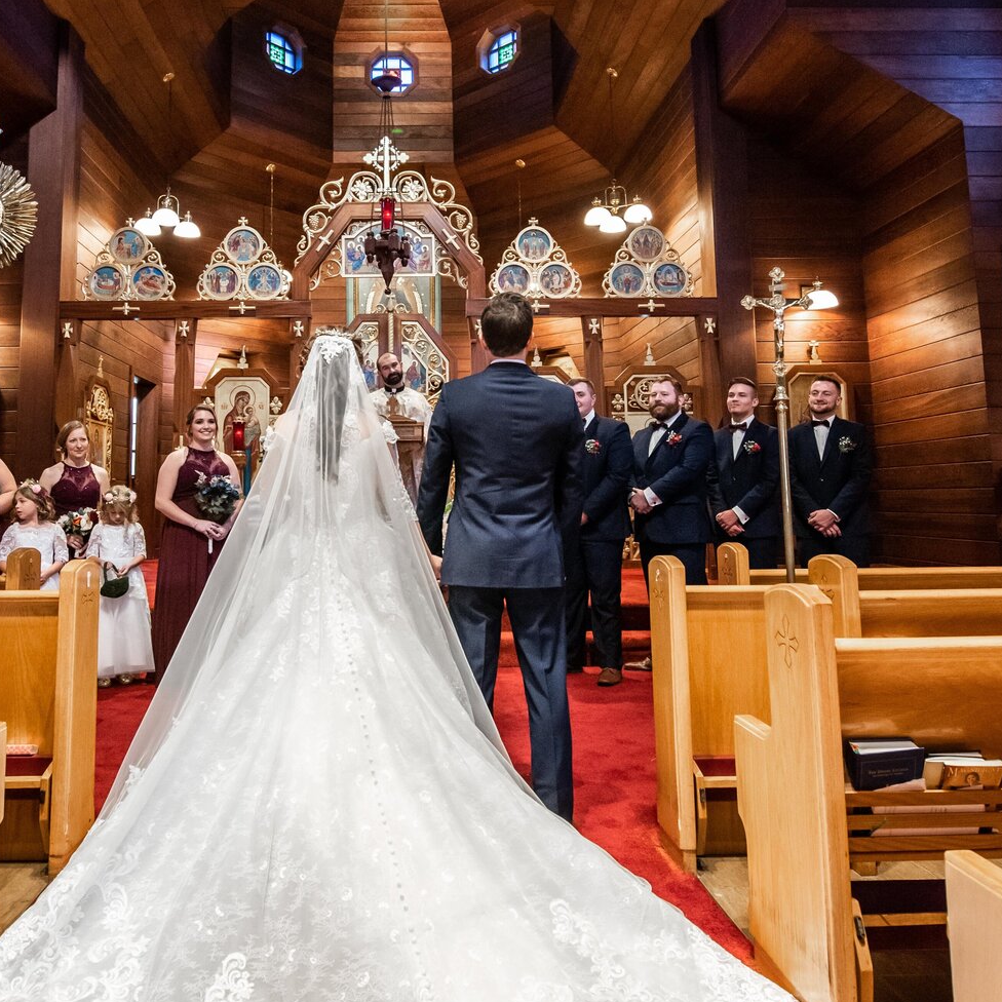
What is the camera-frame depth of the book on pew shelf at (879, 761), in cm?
179.6
